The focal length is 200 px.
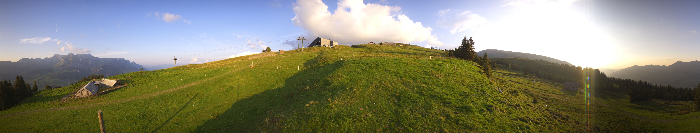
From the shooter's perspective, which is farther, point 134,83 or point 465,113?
point 134,83

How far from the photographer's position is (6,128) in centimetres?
1894

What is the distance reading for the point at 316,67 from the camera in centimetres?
3950

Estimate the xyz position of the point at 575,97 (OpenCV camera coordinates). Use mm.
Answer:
(47509, 6505, 41750)

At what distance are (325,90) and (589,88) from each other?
3255 inches

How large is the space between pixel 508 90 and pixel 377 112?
22404 mm

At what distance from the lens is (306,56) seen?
5728 cm

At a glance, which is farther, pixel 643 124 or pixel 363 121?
pixel 643 124

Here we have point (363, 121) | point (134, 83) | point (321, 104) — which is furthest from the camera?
point (134, 83)

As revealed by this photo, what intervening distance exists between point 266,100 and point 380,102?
46.1 ft

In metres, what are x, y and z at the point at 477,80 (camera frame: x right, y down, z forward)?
(18.70, 2.09, 29.09)

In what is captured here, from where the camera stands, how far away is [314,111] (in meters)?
18.3

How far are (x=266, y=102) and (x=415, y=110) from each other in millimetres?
17139

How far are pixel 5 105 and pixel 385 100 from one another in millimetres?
47732

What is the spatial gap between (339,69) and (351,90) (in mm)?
9296

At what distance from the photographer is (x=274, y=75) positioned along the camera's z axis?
34719 millimetres

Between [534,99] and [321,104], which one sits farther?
[534,99]

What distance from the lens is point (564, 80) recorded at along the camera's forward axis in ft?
228

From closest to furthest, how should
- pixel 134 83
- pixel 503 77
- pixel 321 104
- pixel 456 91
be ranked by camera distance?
pixel 321 104 → pixel 456 91 → pixel 134 83 → pixel 503 77

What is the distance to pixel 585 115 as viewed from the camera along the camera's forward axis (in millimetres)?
24500

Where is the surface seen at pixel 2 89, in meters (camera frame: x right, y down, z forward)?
(-41.87, 2.77, 23.91)

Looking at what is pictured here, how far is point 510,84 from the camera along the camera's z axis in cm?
3641

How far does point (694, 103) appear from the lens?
25438 mm
